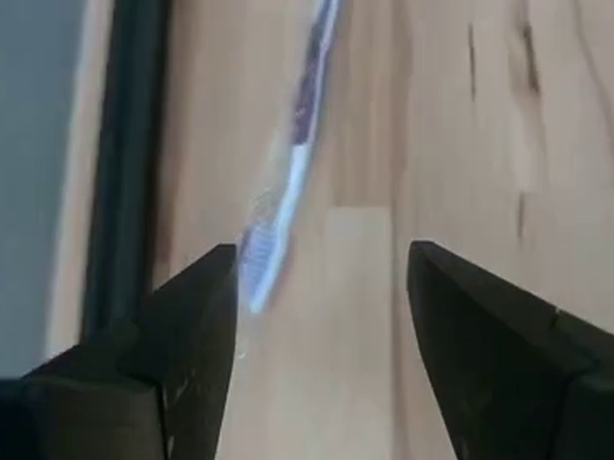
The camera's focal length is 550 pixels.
Query: How far forward is the toothbrush, measured from the fingertips along where the gripper points? Reply in plain English.
Result: Still 8.8 centimetres.
Query: Check: the toothbrush lies to the left of the end effector?
Result: yes
